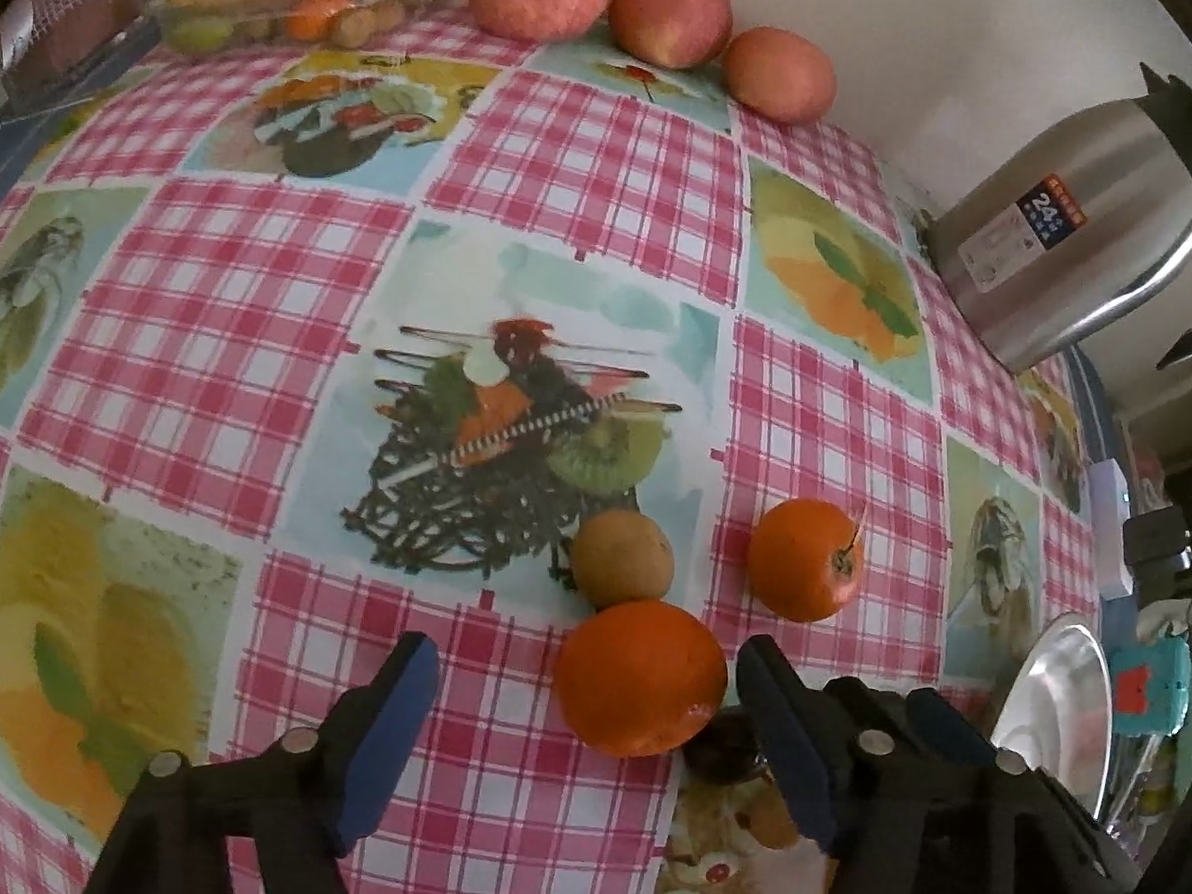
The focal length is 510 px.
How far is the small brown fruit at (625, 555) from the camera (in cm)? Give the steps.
True size ≈ 2.5 cm
Edges: (570, 565), (671, 548)
Size in the image = √((671 − 570)² + (565 − 548)²) = 102 px
Distance from the camera = focal length × true size ÷ size in the image = 510 × 2.5 ÷ 102 = 12.5 cm
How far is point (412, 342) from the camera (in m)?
0.139
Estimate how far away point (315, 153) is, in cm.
14.3
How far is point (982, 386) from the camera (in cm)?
22.3
